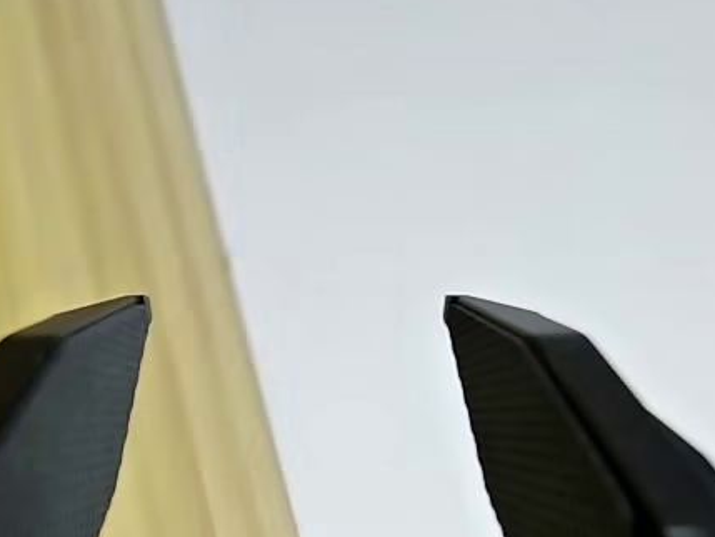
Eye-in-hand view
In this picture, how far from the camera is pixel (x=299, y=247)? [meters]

0.696

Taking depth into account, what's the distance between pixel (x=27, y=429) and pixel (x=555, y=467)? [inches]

2.6

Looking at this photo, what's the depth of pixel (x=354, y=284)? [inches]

26.9

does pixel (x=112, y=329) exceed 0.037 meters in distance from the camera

yes

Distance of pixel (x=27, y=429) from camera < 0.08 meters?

yes

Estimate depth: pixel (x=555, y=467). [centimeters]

6.9

